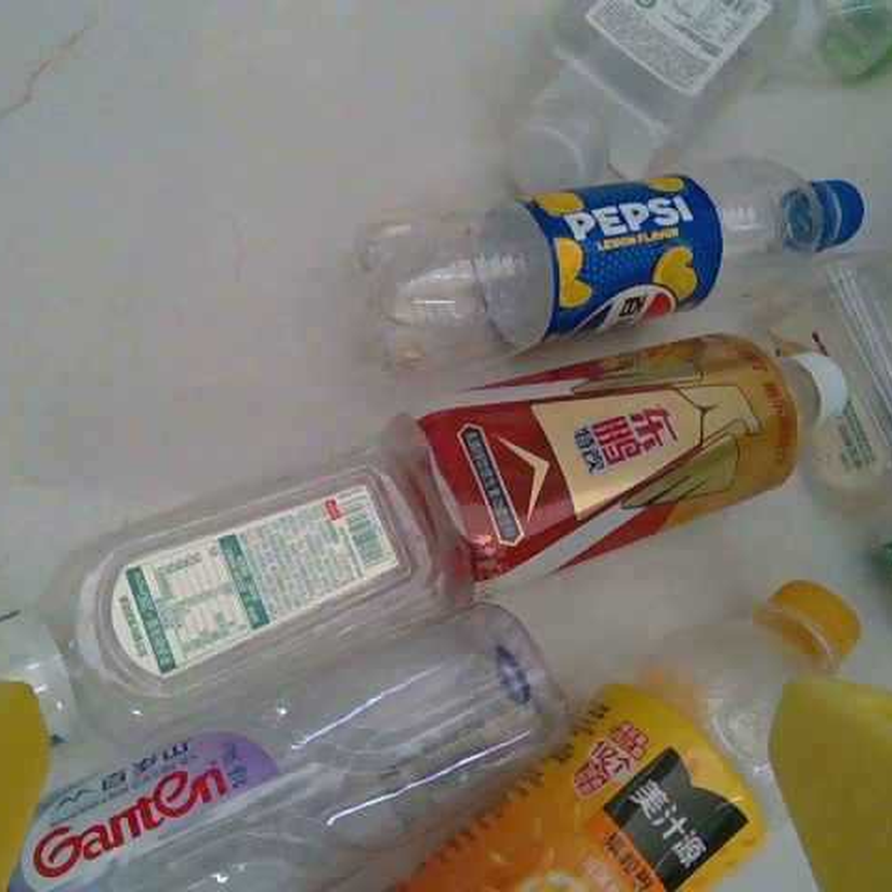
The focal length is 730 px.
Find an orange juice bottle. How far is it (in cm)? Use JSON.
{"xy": [658, 798], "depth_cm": 20.5}
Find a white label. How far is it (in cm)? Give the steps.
Location: (192, 599)
Opposite edges: (117, 633), (380, 520)
Span in the image = sqrt((380 - 117)^2 + (633 - 520)^2) = 286 px
True span ≈ 7.7 cm
Depth = focal length * true span / span in the image = 730 * 7.7 / 286 = 19.7 cm
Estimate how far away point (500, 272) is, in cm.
24.8
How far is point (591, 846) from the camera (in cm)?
20.0
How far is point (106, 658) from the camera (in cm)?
18.9
